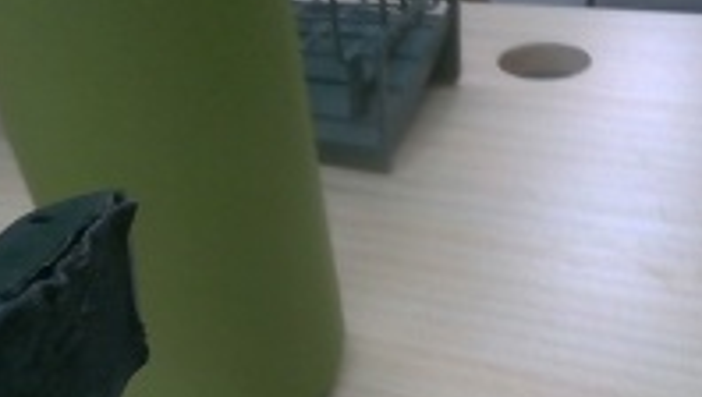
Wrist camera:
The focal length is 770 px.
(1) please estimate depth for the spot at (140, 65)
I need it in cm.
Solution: about 15.4 cm
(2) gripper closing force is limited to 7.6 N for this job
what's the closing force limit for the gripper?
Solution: 7.6 N
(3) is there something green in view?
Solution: yes, there's a big green rounded object on the left.
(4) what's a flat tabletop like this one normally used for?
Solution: it's used for putting things on or working at.
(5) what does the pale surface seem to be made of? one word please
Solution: wood
